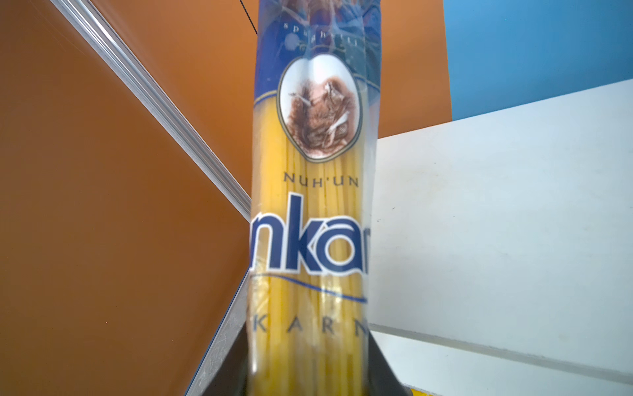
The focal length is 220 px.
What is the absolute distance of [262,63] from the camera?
0.261 feet

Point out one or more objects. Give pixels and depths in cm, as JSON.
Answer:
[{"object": "white rack panel", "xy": [496, 205], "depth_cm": 15.1}, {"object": "held ankara bag", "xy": [308, 205], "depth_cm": 7.0}]

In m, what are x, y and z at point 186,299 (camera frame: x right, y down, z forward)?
(-0.332, 0.264, 0.594)

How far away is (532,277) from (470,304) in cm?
3.4

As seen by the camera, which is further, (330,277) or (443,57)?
(443,57)

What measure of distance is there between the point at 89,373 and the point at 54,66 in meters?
0.56

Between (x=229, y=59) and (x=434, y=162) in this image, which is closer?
(x=434, y=162)

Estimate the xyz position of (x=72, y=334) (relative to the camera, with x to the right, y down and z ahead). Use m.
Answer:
(-0.449, 0.249, 0.417)

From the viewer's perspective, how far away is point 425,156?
0.694 ft

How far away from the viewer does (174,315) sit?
56.8cm

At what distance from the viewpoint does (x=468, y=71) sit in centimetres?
32.8

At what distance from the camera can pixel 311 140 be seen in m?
0.07

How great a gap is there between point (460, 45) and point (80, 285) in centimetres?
76.1

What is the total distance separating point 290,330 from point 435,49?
399mm

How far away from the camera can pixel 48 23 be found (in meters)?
0.42

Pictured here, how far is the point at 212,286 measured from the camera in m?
0.66

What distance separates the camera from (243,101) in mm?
500

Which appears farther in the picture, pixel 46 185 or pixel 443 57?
pixel 46 185
